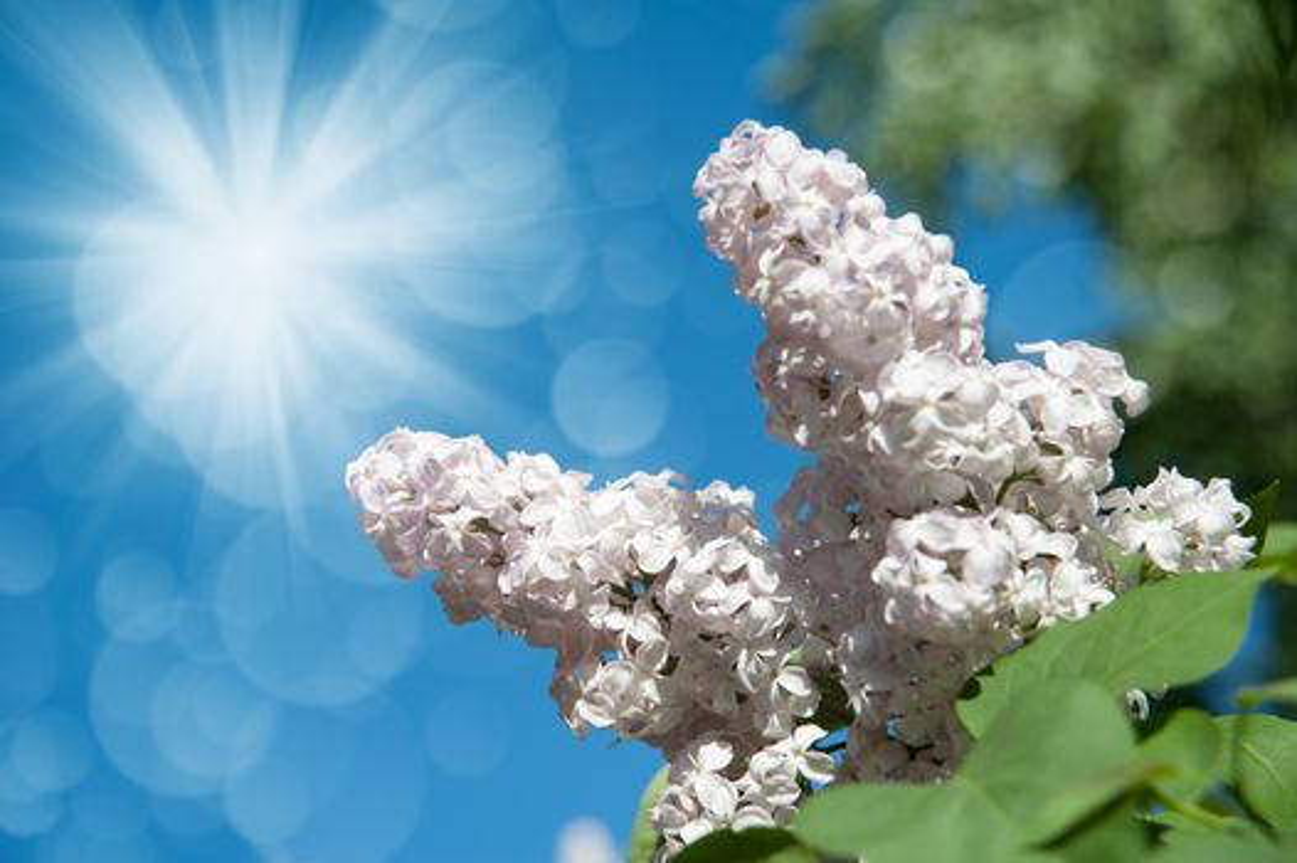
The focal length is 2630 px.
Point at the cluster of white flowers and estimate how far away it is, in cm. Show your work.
Position in the image: (615, 607)
Endpoints: (383, 440), (822, 765)
Apparent span = sqrt((822 - 383)^2 + (765 - 440)^2) = 546 px
Physical span ≈ 15.4 cm
Distance from the camera = focal length * physical span / apparent span = 2630 * 15.4 / 546 = 74.2 cm
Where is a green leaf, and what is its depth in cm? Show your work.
Position in the image: (1128, 642)
Endpoints: (960, 703), (1266, 578)
Apparent span = sqrt((1266 - 960)^2 + (703 - 578)^2) = 331 px
Physical span ≈ 7.8 cm
Distance from the camera = focal length * physical span / apparent span = 2630 * 7.8 / 331 = 62.0 cm
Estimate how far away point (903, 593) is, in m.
0.67
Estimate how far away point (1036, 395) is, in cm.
71.5
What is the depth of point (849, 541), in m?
0.72
